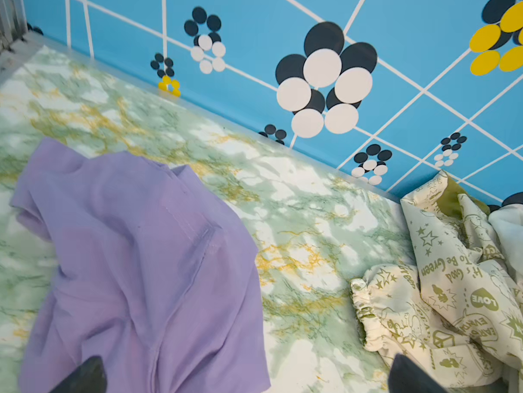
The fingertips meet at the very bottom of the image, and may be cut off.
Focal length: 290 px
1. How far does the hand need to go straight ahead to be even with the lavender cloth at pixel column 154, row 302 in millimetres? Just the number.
118
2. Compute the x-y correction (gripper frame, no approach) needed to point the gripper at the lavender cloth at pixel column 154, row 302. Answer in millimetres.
left by 71 / down by 84
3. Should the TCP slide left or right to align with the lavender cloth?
left
